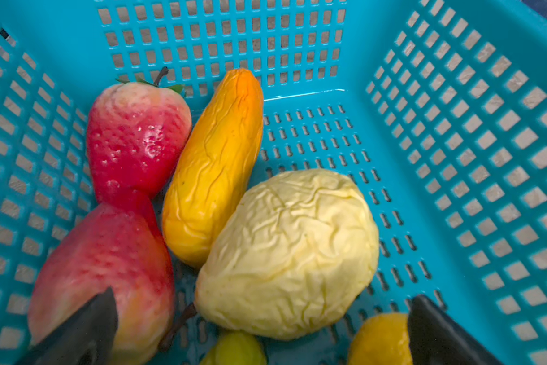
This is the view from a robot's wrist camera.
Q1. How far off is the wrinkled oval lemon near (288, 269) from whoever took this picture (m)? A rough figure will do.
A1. Approx. 0.11 m

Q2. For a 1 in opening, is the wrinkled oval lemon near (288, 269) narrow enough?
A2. No

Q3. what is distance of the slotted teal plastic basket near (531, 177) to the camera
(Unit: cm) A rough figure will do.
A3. Approx. 14 cm

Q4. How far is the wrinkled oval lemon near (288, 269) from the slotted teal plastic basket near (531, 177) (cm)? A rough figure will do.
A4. Approx. 12 cm

